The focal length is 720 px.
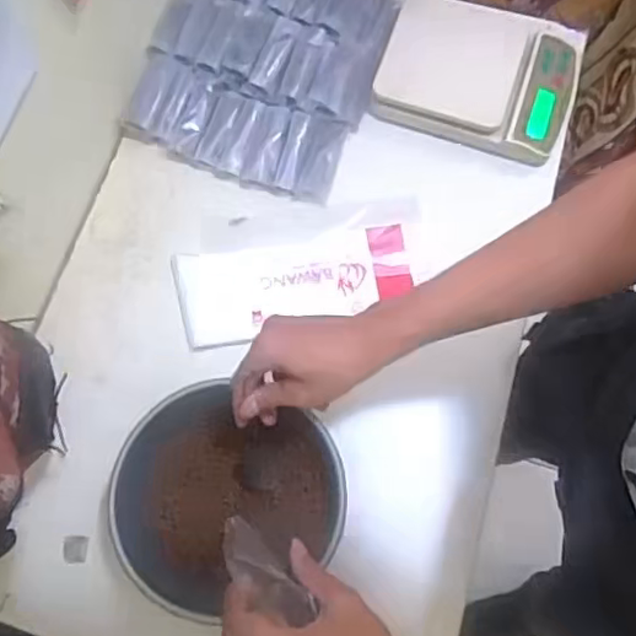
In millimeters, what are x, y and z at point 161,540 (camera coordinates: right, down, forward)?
(-140, 197, 655)

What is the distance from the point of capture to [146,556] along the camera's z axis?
25.46 inches

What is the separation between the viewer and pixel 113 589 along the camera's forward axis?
701mm

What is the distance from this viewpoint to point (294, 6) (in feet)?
2.702

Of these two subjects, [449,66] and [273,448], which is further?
[449,66]

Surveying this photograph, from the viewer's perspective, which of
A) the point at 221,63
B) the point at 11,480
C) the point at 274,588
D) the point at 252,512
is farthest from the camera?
the point at 221,63

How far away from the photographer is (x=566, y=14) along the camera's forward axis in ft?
3.775

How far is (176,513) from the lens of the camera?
66.7 centimetres

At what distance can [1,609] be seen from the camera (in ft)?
2.239

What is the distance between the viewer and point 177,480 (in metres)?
0.675

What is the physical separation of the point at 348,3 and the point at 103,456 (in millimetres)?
585

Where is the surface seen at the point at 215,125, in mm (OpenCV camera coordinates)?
(-120, -224, 819)

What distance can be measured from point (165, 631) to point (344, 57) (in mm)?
637

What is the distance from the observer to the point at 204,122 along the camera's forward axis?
81.9cm

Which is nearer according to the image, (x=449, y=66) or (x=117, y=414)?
(x=117, y=414)

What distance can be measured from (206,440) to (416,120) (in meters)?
0.427

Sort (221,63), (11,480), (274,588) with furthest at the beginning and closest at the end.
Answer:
(221,63) → (274,588) → (11,480)

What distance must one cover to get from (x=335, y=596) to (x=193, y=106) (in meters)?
0.549

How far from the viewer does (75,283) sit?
31.11 inches

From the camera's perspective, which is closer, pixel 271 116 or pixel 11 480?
pixel 11 480

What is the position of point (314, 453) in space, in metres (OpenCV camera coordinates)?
(-0.004, 0.125, 0.688)

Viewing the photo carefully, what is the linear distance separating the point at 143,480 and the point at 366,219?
0.360 metres

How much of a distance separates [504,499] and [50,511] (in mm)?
713
